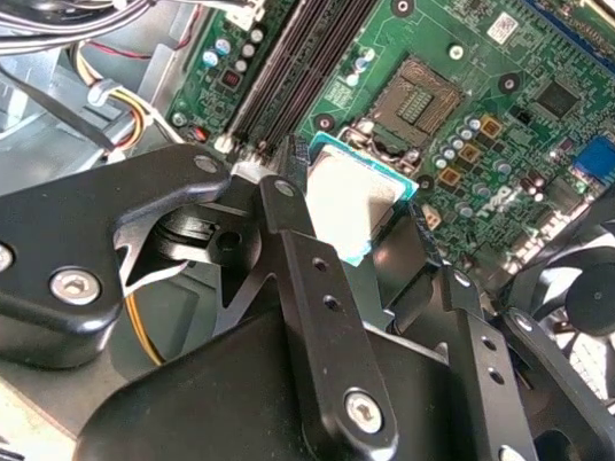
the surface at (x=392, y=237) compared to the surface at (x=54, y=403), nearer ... the surface at (x=54, y=403)
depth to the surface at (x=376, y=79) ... 0.250 m
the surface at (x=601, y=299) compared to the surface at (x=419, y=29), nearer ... the surface at (x=601, y=299)
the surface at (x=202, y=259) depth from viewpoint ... 0.108 m
